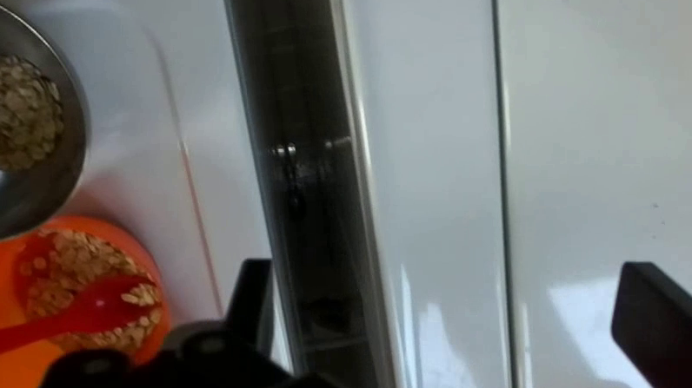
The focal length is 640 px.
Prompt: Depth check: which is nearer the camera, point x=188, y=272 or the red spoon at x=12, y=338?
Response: the red spoon at x=12, y=338

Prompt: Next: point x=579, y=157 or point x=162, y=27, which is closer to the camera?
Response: point x=162, y=27

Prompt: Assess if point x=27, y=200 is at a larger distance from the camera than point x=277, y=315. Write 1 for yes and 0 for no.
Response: 0

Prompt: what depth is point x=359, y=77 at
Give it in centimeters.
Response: about 36.2cm

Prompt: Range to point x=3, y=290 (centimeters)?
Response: about 35.4cm

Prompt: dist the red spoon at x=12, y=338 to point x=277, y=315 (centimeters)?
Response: about 15.2cm

